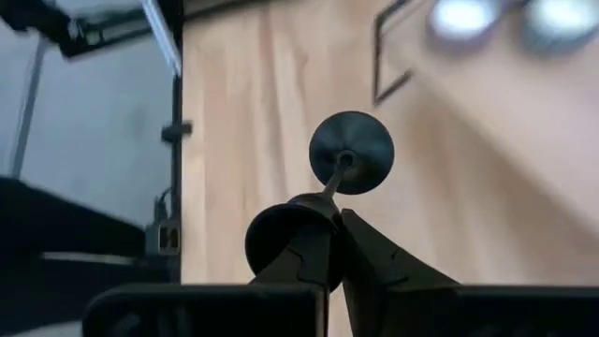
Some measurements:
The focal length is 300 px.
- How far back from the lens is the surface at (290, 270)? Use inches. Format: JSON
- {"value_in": 2.5}
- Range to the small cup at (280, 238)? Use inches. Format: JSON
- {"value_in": 3.8}
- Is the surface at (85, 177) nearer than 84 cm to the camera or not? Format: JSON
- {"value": false}
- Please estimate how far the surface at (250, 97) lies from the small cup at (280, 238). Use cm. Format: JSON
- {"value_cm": 46.3}
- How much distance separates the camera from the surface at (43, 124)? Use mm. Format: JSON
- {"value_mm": 1894}
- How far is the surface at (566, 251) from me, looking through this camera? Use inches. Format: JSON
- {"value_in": 14.2}
